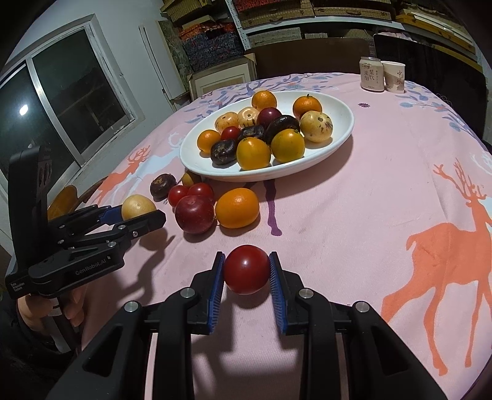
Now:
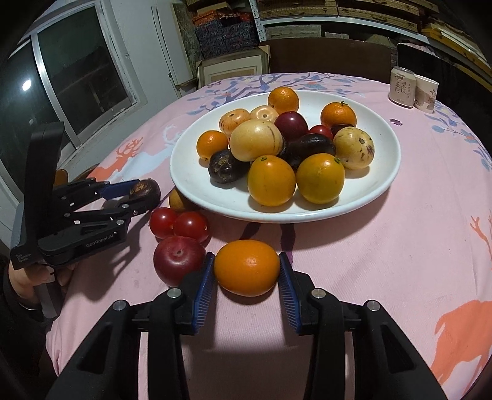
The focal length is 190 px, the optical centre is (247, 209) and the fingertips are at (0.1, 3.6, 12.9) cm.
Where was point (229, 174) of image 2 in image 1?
[225, 156]
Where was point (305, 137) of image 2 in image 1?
[275, 122]
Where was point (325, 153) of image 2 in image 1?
[288, 128]
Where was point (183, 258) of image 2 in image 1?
[195, 206]
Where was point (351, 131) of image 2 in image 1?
[311, 113]
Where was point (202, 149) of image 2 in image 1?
[202, 144]
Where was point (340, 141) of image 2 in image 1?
[303, 121]
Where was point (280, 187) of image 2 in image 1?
[259, 156]
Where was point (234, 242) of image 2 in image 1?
[230, 191]
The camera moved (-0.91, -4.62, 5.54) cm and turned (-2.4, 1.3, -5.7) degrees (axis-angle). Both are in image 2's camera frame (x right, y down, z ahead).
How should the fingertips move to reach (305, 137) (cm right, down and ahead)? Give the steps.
Same point in image 1: (275, 122)
Lens distortion: small
With the camera's turn undone = (275, 122) rotated by (2.4, -1.3, 5.7) degrees = (280, 116)
Disparity in x = 280 − 305 = -25 px
Pixels from centre = 280 − 247 = 33 px
Depth = (focal length × move right − pixels from centre × move ahead) / disparity = (190 × (-0.91) − 33 × 5.54) / (-25) = (-172.9 − 182.82) / (-25) = -355.72 / (-25) = 14.2 cm
Right of the camera ≈ 4.7 cm
Down from the camera ≈ -5.9 cm
Offset = (right, down, depth) − fingertips = (4.7, -5.9, 14.2) − (0.1, 3.6, 12.9) = (4.6, -9.5, 1.3) cm
Between the fingers? no
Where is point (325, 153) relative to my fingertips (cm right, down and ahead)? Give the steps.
Same point in image 1: (288, 128)
Lens distortion: small
With the camera's turn undone = (288, 128) rotated by (2.4, -1.3, 5.7) degrees = (293, 123)
Disparity in x = 293 − 325 = -32 px
Pixels from centre = 293 − 247 = 46 px
Depth = (focal length × move right − pixels from centre × move ahead) / disparity = (190 × (-0.91) − 46 × 5.54) / (-32) = (-172.9 − 254.84) / (-32) = -427.74 / (-32) = 13.4 cm
Right of the camera ≈ 6.0 cm
Down from the camera ≈ -4.4 cm
Offset = (right, down, depth) − fingertips = (6.0, -4.4, 13.4) − (0.1, 3.6, 12.9) = (5.9, -8.0, 0.5) cm
Between the fingers? no
